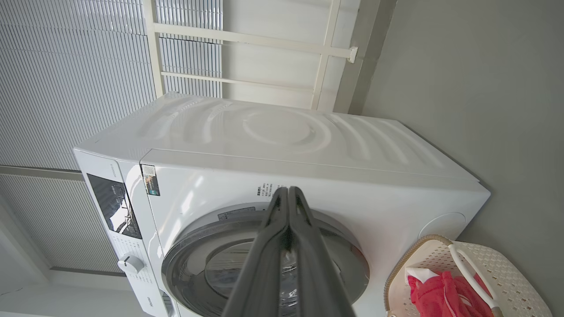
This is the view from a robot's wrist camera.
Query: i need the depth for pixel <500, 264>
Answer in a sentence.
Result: Looking through the camera, pixel <500, 264> is about 36.1 centimeters away.
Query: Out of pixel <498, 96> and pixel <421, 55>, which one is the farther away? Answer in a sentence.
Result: Of the pair pixel <498, 96> and pixel <421, 55>, the one farther out is pixel <421, 55>.
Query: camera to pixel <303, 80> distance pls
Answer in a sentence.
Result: From the viewpoint of this photo, pixel <303, 80> is 125.7 centimeters away.
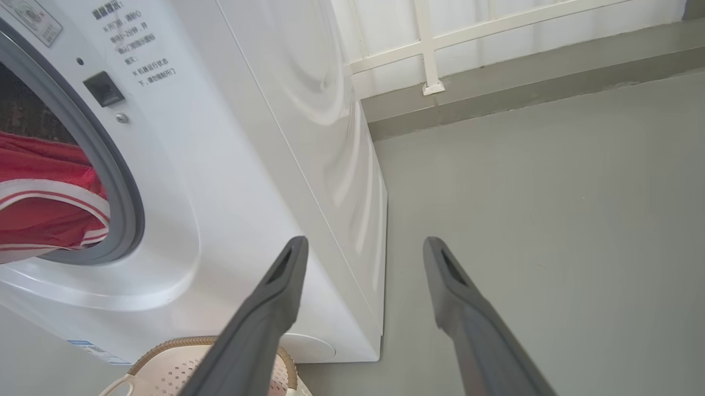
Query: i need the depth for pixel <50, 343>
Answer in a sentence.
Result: Looking through the camera, pixel <50, 343> is about 76.7 centimeters away.
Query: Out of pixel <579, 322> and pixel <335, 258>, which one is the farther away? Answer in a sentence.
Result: Of the pair pixel <579, 322> and pixel <335, 258>, the one farther out is pixel <579, 322>.
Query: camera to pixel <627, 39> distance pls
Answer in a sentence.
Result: From the viewpoint of this photo, pixel <627, 39> is 97.4 centimeters away.
